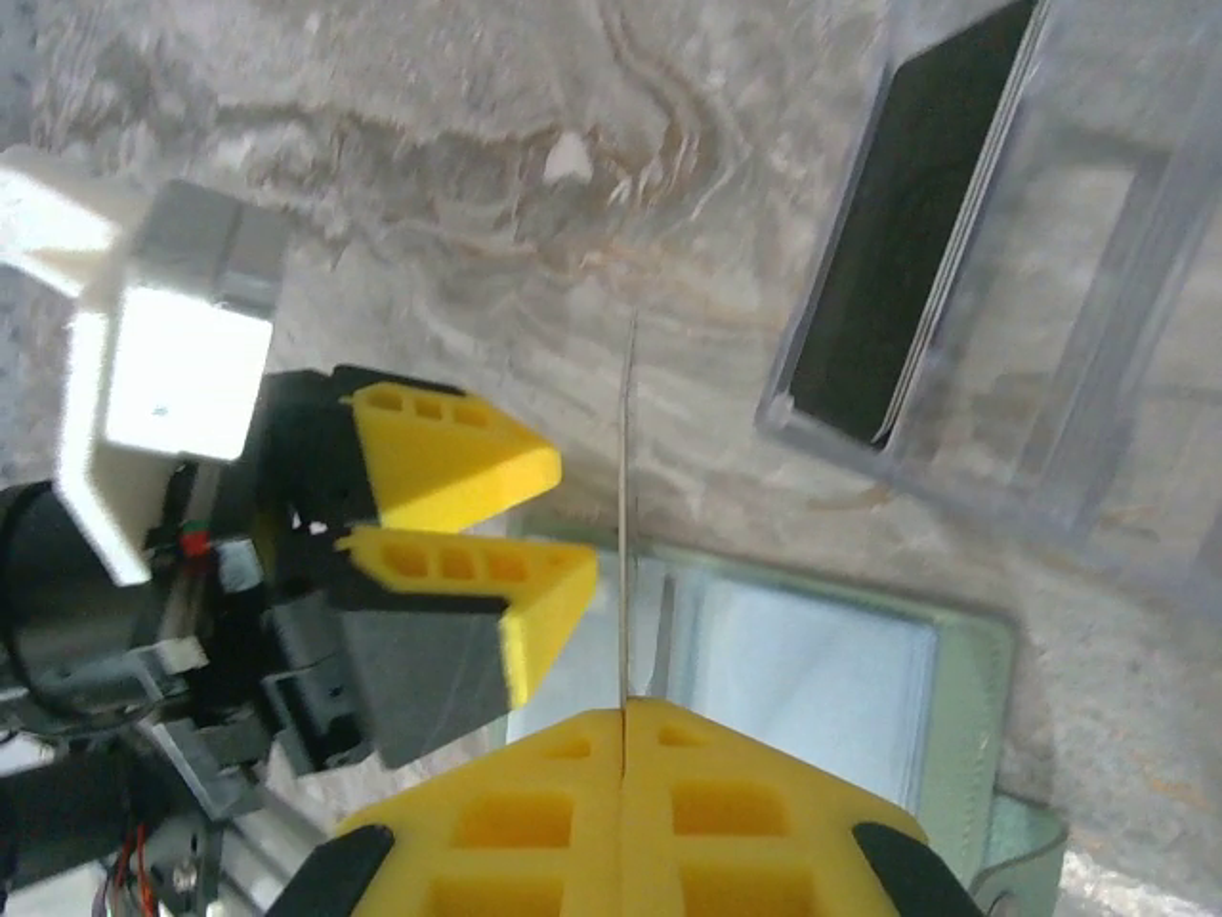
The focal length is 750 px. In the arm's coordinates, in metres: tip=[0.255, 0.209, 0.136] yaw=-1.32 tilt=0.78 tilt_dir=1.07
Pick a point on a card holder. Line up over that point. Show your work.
Card holder: pixel (802, 698)
Going straight down, the gripper lands at: (898, 615)
Gap right in the image ~ -0.026 m
Gap up in the image ~ -0.024 m
Image right, in the arm's axes = (cos(yaw), sin(yaw)) = (cos(-1.32), sin(-1.32)) = (0.248, -0.969)
Image up, in the arm's axes = (-sin(yaw), cos(yaw)) = (0.969, 0.248)
Move = gap right * image right + gap up * image up = -0.026 * (0.248, -0.969) + (-0.024) * (0.969, 0.248) = (-0.030, 0.019) m
New position = tip + move = (0.255, 0.209) + (-0.030, 0.019) = (0.225, 0.228) m
Length of the move = sqrt((-0.030)**2 + 0.019**2) = 0.036 m
Lined up before the move (within 0.02 m)? 0.036 >= 0.02, so no
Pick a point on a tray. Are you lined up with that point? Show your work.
Tray: pixel (1098, 402)
Going straight down, the gripper lands at: (898, 615)
Gap right in the image ~ 0.046 m
Gap up in the image ~ 0.050 m
Image right, in the arm's axes = (cos(yaw), sin(yaw)) = (cos(-1.32), sin(-1.32)) = (0.248, -0.969)
Image up, in the arm's axes = (-sin(yaw), cos(yaw)) = (0.969, 0.248)
Move = gap right * image right + gap up * image up = 0.046 * (0.248, -0.969) + 0.050 * (0.969, 0.248) = (0.060, -0.032) m
New position = tip + move = (0.255, 0.209) + (0.060, -0.032) = (0.315, 0.177) m
Length of the move = sqrt(0.060**2 + (-0.032)**2) = 0.068 m
Lined up (within 0.02 m)? 0.068 >= 0.02, so no
